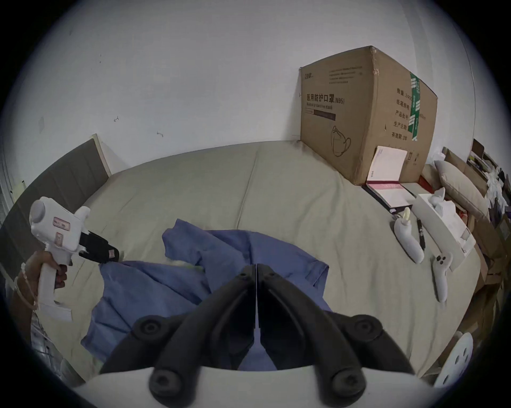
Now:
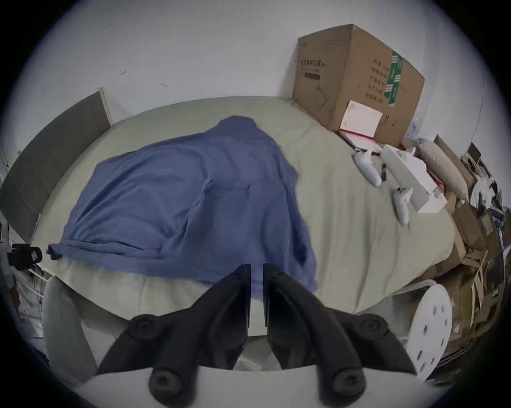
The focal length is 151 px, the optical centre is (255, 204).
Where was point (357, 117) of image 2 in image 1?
[384, 163]
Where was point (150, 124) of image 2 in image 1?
[144, 188]
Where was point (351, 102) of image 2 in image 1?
[379, 147]
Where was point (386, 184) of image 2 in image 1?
[426, 253]
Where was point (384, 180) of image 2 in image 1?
[424, 249]
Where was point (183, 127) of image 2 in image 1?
[181, 201]
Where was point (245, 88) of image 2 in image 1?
[249, 134]
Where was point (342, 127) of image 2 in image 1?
[369, 178]
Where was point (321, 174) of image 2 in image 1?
[367, 276]
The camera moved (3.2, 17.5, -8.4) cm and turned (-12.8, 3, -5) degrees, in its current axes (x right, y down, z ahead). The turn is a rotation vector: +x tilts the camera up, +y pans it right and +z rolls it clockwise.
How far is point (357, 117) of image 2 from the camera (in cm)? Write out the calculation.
Same point in image 1: (384, 163)
Lens distortion: too large to triangulate
Depth ≈ 48.0 cm
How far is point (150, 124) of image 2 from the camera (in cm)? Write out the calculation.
Same point in image 1: (144, 188)
Lens distortion: too large to triangulate
Depth ≈ 56.6 cm
